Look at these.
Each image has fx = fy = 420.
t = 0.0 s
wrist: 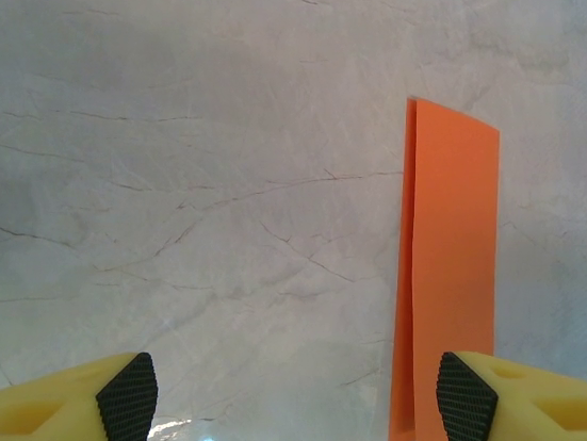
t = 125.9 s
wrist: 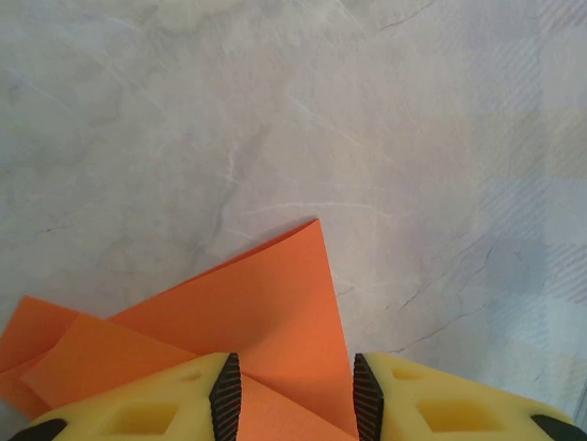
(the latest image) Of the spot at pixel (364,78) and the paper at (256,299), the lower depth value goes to the paper at (256,299).
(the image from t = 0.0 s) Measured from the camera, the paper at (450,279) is 0.25 m away.
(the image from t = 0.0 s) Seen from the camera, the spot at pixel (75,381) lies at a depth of 0.07 m.
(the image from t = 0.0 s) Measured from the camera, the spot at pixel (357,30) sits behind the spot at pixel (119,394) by 0.13 m.
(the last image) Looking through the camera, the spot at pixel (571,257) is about 0.35 m away.
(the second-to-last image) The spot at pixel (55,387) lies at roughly 0.07 m from the camera.
